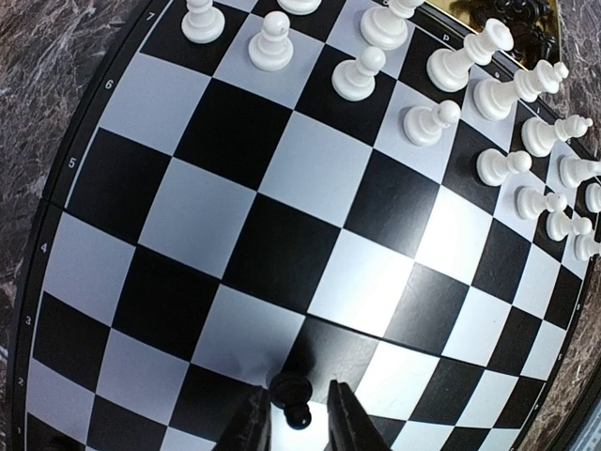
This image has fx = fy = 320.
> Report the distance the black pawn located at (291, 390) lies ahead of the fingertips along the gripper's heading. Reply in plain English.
In the pointing direction, the distance still to close between the jaws and the black pawn located at (291, 390) is 0.7 cm.
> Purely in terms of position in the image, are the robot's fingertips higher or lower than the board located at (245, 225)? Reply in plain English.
In the image, the robot's fingertips appear lower than the board located at (245, 225).
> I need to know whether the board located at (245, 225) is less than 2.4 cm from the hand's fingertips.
no
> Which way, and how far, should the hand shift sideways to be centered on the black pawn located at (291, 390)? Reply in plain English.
The arm's lateral step to align the jaws with the black pawn located at (291, 390) is 0.3 cm left.
